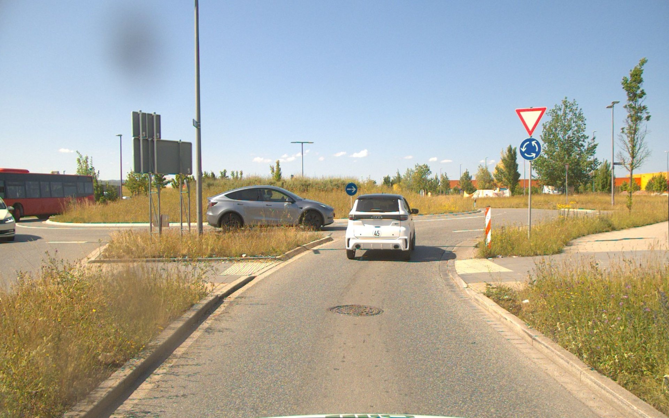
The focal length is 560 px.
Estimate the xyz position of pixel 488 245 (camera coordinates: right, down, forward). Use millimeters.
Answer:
(3430, 873, 12986)

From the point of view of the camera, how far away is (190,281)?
26.4ft

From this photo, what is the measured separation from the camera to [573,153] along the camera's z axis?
2368 inches

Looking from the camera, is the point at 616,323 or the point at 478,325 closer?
the point at 616,323

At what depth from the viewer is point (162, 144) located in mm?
15371

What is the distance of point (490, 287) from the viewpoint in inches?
331

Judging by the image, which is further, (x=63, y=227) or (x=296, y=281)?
(x=63, y=227)

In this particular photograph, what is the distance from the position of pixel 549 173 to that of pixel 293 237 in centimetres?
5178

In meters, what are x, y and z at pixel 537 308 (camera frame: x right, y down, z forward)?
(2.50, 1.24, 7.12)

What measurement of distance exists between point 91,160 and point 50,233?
2283 inches

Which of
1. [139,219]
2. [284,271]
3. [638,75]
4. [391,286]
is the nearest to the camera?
[391,286]

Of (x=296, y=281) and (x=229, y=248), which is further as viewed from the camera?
(x=229, y=248)

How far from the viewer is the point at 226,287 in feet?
29.2

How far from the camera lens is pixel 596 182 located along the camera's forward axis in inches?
2945

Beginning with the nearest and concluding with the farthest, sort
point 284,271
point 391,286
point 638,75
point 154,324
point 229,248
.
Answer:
1. point 154,324
2. point 391,286
3. point 284,271
4. point 229,248
5. point 638,75

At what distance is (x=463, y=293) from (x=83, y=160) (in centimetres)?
6440

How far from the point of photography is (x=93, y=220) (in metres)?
27.9

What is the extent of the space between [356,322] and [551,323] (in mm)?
2231

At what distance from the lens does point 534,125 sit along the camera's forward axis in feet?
50.0

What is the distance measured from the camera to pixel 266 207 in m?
20.1

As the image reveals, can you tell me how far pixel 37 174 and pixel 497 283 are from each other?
35.4m

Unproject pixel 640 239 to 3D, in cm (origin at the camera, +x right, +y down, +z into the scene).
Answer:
(806, 87, 1508)

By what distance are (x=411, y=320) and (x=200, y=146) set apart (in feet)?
29.4
